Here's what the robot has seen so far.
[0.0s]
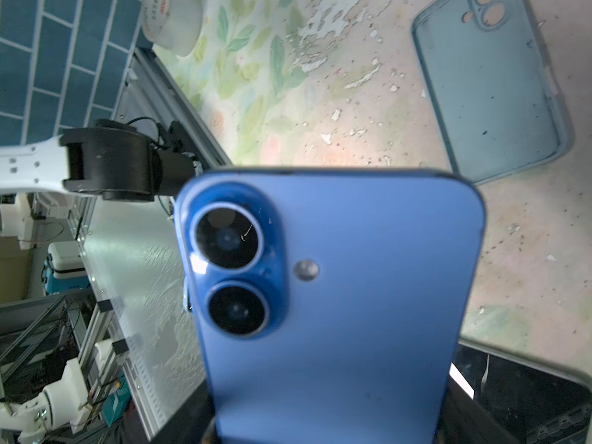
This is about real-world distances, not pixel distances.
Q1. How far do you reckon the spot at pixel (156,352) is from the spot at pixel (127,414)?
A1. 39.8 cm

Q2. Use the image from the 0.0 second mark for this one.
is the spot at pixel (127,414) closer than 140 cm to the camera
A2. yes

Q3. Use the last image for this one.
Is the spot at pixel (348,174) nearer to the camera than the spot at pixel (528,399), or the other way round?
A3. the spot at pixel (348,174)

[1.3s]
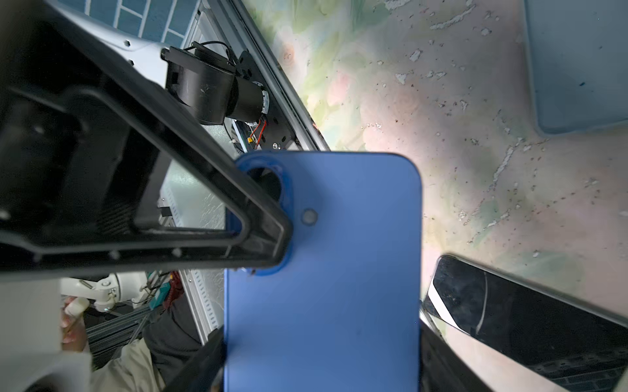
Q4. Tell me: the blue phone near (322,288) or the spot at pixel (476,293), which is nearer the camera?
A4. the blue phone near (322,288)

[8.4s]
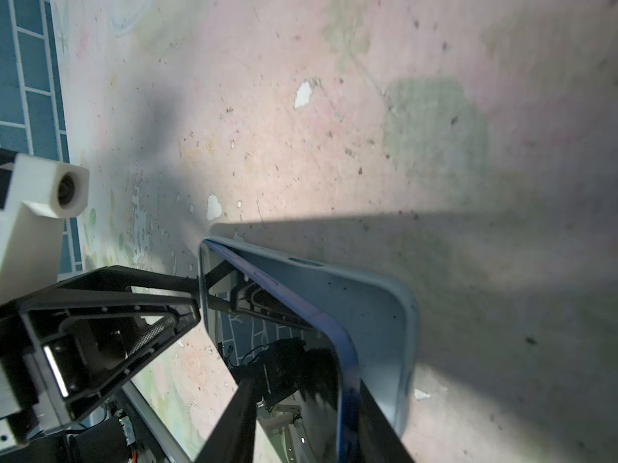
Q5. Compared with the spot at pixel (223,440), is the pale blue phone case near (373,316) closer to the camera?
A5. no

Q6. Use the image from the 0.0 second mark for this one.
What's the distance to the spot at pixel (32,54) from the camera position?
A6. 47.9 cm

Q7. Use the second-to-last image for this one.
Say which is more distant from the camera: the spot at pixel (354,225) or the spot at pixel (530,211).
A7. the spot at pixel (530,211)

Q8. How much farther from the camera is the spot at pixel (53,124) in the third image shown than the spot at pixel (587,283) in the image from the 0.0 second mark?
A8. 33.3 cm

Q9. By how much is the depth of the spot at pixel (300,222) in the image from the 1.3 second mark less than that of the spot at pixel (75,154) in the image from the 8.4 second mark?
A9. 36.0 cm

